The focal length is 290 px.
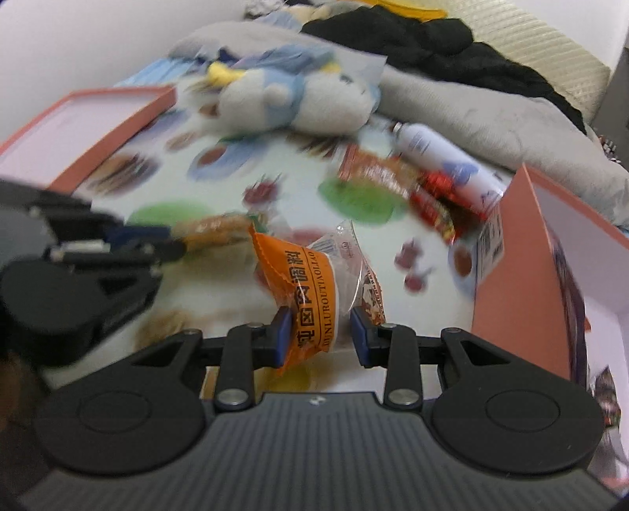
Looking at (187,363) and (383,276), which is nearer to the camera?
(187,363)

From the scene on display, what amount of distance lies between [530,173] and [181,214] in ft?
1.253

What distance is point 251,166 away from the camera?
35.6 centimetres

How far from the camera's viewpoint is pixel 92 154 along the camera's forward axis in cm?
28.7

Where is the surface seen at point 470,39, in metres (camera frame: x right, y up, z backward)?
(0.444, 0.604, -0.614)

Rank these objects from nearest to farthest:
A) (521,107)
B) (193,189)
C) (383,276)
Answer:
(383,276)
(193,189)
(521,107)

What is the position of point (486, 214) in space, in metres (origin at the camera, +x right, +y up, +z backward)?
(0.215, 0.038, -0.331)

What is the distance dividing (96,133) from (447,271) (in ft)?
1.857

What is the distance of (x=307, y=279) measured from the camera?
14.3cm

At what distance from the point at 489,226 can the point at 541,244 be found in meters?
0.135

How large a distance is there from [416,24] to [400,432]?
902 mm

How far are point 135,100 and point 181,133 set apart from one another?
198 millimetres

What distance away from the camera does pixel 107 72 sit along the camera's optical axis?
781 mm

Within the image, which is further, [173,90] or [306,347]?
[173,90]

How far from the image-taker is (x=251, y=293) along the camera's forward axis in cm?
23.7

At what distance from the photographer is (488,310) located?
0.749ft

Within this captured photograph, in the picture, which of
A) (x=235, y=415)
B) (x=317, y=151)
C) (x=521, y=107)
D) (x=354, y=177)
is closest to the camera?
(x=235, y=415)

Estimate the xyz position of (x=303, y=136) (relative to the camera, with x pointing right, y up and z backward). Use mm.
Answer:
(-25, 162, -419)

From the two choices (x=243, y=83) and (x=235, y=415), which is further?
(x=243, y=83)

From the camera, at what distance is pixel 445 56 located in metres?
0.601

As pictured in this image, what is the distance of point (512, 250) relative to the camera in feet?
0.729

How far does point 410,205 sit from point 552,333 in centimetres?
25.0

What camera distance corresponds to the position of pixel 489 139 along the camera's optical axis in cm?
44.0
